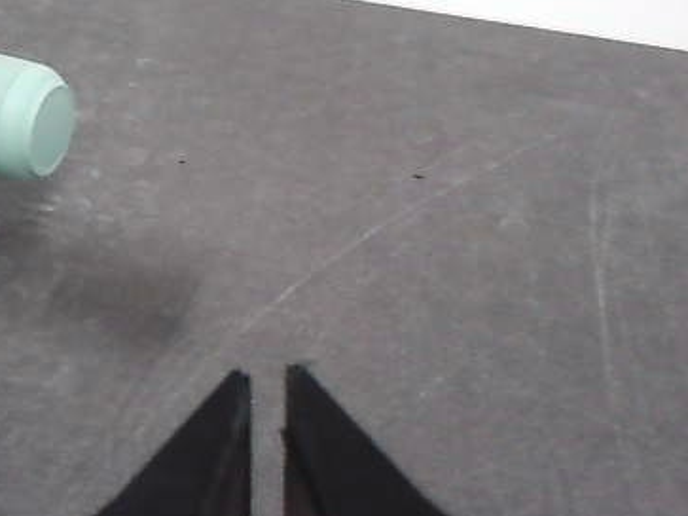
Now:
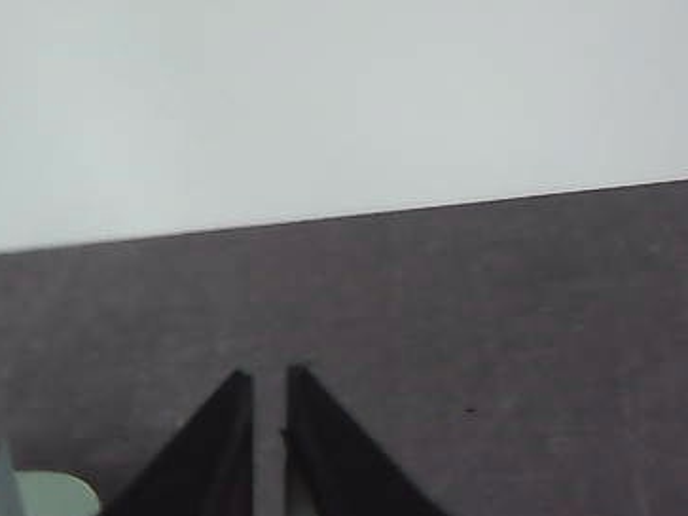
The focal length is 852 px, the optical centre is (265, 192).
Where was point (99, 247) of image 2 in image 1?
out of view
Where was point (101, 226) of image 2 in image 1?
out of view
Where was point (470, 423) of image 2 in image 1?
[417, 189]
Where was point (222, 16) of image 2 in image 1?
out of view
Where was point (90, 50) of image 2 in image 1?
out of view
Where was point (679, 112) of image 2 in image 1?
out of view
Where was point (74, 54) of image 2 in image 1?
out of view
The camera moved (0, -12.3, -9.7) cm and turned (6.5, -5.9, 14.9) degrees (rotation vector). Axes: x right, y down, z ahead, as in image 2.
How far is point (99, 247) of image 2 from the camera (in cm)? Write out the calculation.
In image 1: out of view, so can't triangulate
Depth by eye ≈ 83.4 cm
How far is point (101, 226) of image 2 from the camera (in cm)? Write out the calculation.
In image 1: out of view, so can't triangulate
Depth by eye ≈ 84.4 cm
